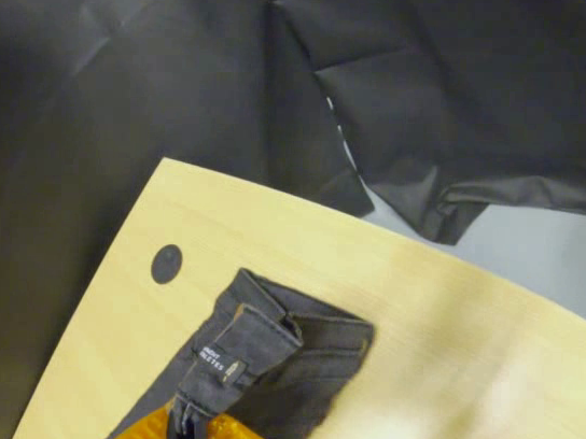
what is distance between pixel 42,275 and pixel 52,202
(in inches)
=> Approximately 5.2 inches.
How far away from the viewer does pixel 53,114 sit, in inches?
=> It's 14.2 inches away.
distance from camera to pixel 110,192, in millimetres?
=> Pixel 110,192 sits about 469 millimetres away.
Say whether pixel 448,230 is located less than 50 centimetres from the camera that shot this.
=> No.
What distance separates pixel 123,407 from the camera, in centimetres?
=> The camera is 34.4 centimetres from pixel 123,407.
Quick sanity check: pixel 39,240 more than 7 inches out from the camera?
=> Yes.
